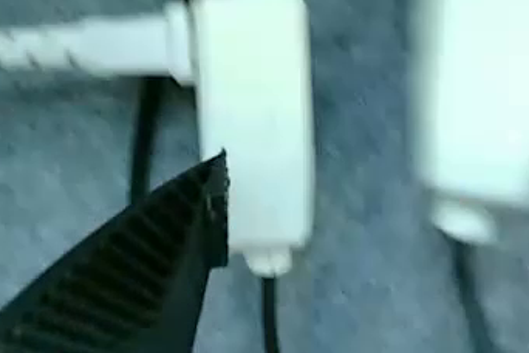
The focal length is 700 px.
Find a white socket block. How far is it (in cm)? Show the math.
Position in the image: (252, 30)
Edge pixels: (199, 135), (313, 127)
Size in pixels = sqrt((313 - 199)^2 + (135 - 127)^2) = 114 px
Physical size: about 2.1 cm
Distance = focal length * physical size / size in pixels = 700 * 2.1 / 114 = 12.9 cm
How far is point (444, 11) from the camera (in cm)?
11.6
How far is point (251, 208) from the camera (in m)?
0.130
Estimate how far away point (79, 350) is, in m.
0.085
